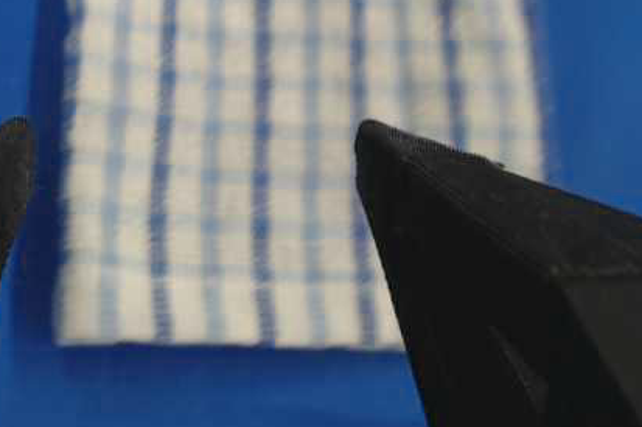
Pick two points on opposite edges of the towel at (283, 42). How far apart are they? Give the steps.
Actual size ≈ 13.7 cm
Edge pixels: (67, 39), (532, 47)
Size in the image = √((532 - 67)² + (47 - 39)²) = 465 px
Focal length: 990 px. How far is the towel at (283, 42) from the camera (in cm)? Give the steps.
Distance = focal length × actual size / size in the image = 990 × 13.7 / 465 = 29.2 cm
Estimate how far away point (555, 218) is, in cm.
10.9
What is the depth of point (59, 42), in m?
0.277
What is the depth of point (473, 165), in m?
0.132
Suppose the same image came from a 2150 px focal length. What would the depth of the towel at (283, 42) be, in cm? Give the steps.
Distance = focal length × actual size / size in the image = 2150 × 13.7 / 465 = 63.3 cm
